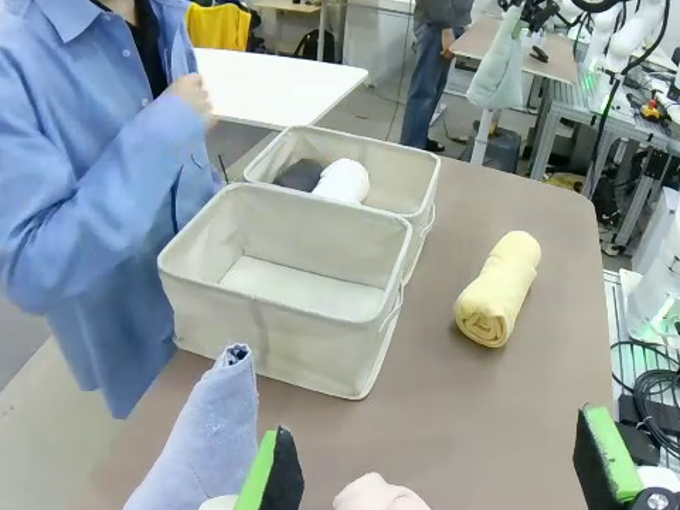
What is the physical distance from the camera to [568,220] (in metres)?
1.01

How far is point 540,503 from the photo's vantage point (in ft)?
1.68

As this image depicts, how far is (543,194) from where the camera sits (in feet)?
3.55

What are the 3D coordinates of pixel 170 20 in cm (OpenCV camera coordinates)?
(-25.4, -34.6, 67.8)

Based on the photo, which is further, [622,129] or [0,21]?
[622,129]

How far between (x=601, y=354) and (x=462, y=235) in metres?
0.34

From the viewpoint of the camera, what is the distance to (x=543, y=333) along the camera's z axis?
2.406 ft

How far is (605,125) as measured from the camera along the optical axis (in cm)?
206.9

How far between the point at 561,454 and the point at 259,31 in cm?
422.4

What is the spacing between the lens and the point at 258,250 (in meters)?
0.81

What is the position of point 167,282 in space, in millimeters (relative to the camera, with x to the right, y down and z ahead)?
(-207, 31, 594)

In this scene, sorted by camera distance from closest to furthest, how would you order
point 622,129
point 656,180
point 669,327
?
point 669,327 < point 622,129 < point 656,180

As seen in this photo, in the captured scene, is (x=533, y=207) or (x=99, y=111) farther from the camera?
(x=533, y=207)

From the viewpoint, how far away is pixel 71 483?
51.56 inches

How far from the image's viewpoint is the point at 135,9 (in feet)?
2.20

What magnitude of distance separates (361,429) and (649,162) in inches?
93.75

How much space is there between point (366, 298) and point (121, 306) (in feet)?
1.22
